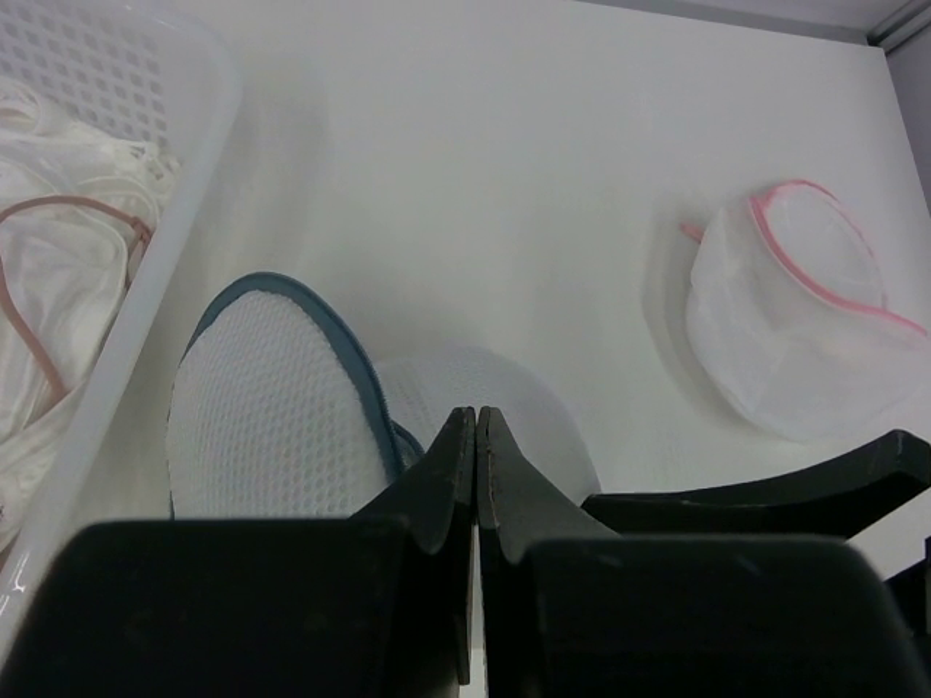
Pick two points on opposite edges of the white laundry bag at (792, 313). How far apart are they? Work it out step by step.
True size: about 20.0 cm
Endpoints: (725, 208), (863, 425)
Size in the image = sqrt((863 - 725)^2 + (425 - 208)^2) = 257 px
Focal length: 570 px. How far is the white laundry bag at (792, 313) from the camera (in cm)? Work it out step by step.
Distance = focal length * true size / size in the image = 570 * 20.0 / 257 = 44.4 cm
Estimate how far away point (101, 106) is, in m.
0.33
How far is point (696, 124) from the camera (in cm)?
51.4
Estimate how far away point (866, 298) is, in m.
0.51
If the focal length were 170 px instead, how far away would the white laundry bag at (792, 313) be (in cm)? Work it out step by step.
Distance = focal length * true size / size in the image = 170 * 20.0 / 257 = 13.2 cm
